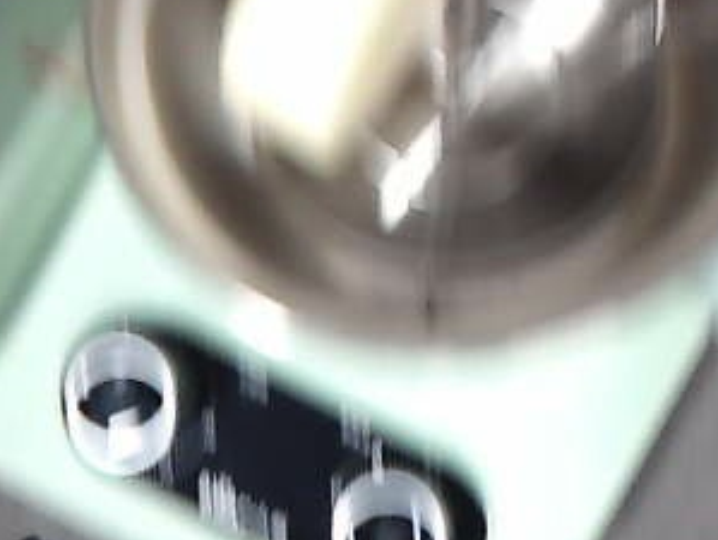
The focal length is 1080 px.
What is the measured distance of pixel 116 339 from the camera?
1.003 feet

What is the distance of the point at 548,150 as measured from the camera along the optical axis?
0.249m

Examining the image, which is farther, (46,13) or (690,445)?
(690,445)

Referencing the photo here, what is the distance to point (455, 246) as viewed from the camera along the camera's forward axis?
0.245 m

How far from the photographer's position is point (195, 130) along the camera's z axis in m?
0.247

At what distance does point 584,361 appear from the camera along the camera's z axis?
305mm

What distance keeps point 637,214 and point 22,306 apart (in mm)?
185

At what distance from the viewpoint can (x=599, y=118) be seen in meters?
0.252

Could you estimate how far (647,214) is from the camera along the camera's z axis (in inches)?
9.21

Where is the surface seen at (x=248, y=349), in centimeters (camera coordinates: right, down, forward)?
(-3.2, 2.3, 31.7)

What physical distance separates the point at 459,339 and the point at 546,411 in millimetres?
93

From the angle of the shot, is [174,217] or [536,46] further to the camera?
[536,46]

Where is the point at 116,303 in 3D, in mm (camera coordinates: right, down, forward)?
(-72, 10, 323)

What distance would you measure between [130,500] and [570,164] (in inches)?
6.43

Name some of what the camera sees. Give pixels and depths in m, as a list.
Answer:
- smooth bun [327, 13]: 0.244 m

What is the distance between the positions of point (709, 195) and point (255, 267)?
98 millimetres

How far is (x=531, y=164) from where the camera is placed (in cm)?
24.9

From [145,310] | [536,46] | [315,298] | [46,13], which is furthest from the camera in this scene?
[145,310]
